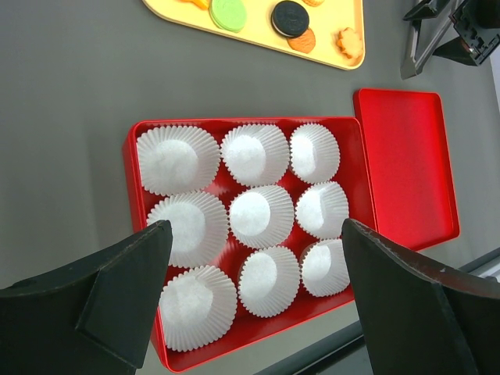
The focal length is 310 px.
### Is the red lid past the 30 inches mark from the gripper's fingertips when measured in a straight line? True or false?
false

### quick one: does the red lid move right or left to get to the black cookie at pixel column 289, row 17?
left

### Which object is more distant from the gripper's fingertips, the yellow tray at pixel column 333, row 16 or the green cookie at pixel column 228, row 13?
the yellow tray

### In the image, to move the red lid to the black cookie at pixel column 289, row 17, is the direction down or up?
up

